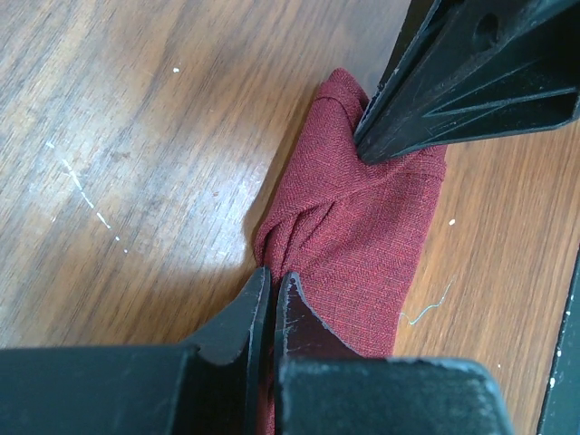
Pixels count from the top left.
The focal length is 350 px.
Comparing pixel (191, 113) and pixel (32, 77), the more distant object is pixel (191, 113).
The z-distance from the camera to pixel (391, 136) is 137 millimeters.
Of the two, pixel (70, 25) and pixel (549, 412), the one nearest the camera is pixel (70, 25).
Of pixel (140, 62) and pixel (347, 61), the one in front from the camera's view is pixel (140, 62).
